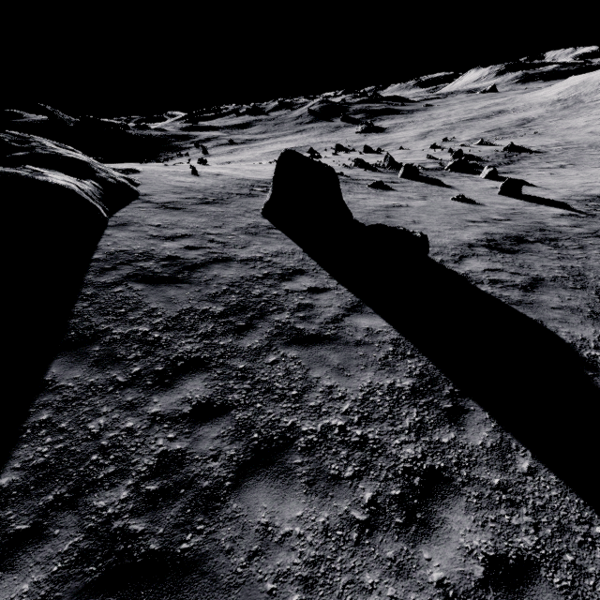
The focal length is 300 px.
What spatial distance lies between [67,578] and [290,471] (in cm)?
252

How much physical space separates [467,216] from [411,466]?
47.8ft

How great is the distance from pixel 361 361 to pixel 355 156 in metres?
49.7

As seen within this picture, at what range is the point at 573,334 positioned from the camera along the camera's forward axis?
22.3ft

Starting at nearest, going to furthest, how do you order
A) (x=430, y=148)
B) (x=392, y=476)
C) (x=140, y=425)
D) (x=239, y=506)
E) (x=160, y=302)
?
1. (x=239, y=506)
2. (x=392, y=476)
3. (x=140, y=425)
4. (x=160, y=302)
5. (x=430, y=148)

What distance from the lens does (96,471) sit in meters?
3.90

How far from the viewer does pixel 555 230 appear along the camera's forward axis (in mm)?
13719

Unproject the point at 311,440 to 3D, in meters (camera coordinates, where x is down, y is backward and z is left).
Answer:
(2.06, -4.40, -0.17)

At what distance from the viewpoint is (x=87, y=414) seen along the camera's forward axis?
4.50 metres

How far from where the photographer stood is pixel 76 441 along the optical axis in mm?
4188

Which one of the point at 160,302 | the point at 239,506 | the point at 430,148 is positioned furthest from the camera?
the point at 430,148

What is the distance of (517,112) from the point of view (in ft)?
245

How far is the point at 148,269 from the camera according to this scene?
25.8ft

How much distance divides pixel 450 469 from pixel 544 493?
116cm

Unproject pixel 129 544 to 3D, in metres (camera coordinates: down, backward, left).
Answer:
(2.72, -3.35, 1.90)

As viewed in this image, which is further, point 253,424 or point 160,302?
point 160,302

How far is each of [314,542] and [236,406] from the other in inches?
83.0

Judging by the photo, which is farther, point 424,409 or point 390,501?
point 424,409

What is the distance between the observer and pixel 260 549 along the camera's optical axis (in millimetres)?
3346

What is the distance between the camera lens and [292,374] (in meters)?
5.41

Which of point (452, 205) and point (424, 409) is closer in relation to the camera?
point (424, 409)

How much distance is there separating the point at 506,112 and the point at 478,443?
10259 centimetres

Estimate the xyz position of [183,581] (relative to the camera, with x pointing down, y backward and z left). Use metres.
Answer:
(2.92, -3.11, 1.21)
